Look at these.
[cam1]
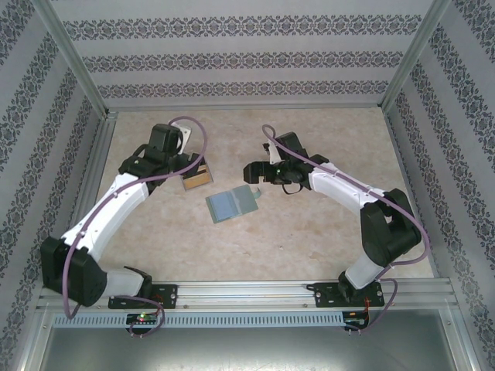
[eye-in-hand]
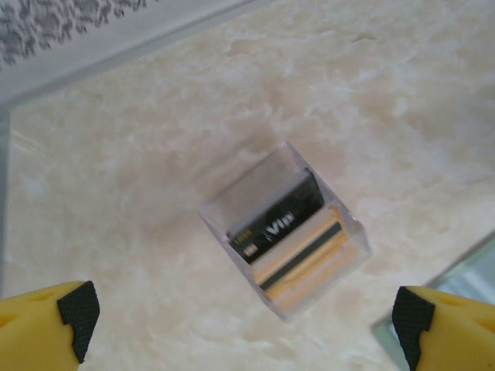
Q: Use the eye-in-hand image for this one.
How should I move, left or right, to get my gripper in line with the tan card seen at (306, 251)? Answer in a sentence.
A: To bring the tool in line with the tan card seen at (306, 251), nudge it right.
